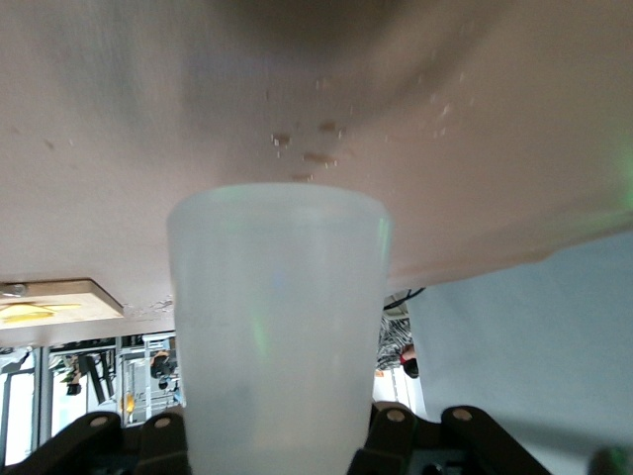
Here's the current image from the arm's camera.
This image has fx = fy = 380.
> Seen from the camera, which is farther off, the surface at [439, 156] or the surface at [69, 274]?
Probably the surface at [69, 274].
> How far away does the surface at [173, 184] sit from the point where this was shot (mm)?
Looks like 225 mm.
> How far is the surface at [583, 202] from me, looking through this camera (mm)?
Roughly 394 mm from the viewpoint.
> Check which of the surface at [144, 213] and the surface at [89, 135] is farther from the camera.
I'd go with the surface at [144, 213].
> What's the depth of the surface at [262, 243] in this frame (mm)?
104 mm or so.
